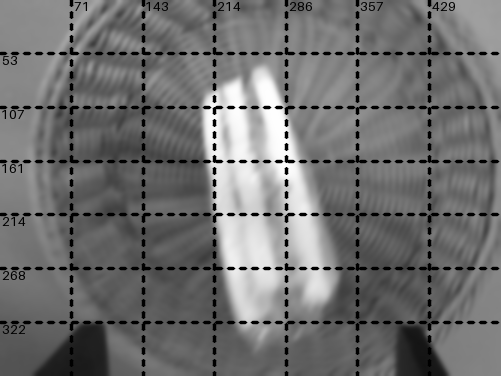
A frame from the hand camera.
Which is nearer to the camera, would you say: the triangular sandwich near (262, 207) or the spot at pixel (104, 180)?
The triangular sandwich near (262, 207)
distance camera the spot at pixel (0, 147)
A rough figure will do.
37 centimetres
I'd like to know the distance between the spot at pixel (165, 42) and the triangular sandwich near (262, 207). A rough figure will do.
14 centimetres
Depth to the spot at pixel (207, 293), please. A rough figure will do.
36 centimetres
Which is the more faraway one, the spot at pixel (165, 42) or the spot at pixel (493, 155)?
The spot at pixel (165, 42)
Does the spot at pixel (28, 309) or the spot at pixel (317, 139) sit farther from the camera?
The spot at pixel (28, 309)
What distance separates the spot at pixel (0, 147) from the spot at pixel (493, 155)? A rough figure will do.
33 centimetres
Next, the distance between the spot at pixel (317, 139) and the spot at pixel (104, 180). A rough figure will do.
15 centimetres
